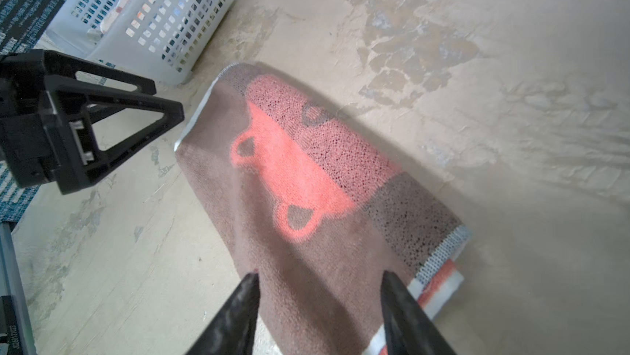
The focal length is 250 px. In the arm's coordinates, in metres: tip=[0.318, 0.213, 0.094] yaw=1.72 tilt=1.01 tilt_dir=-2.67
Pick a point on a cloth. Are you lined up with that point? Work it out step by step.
Cloth: at (295, 198)
Spot straight below the gripper: (364, 285)
Error right in the picture: about -0.048 m
Error up in the picture: about 0.055 m
Picture right, in the arm's axes = (cos(yaw), sin(yaw)) = (cos(1.72), sin(1.72)) = (-0.149, 0.989)
Picture up, in the arm's axes = (-sin(yaw), cos(yaw)) = (-0.989, -0.149)
Move = error right * picture right + error up * picture up = -0.048 * (-0.149, 0.989) + 0.055 * (-0.989, -0.149) = (-0.047, -0.056) m
New position = tip + move = (0.318, 0.213) + (-0.047, -0.056) = (0.271, 0.157) m
Length of the move = sqrt((-0.047)^2 + (-0.056)^2) = 0.073 m
Lined up (within 0.02 m)? 0.073 >= 0.02, so no
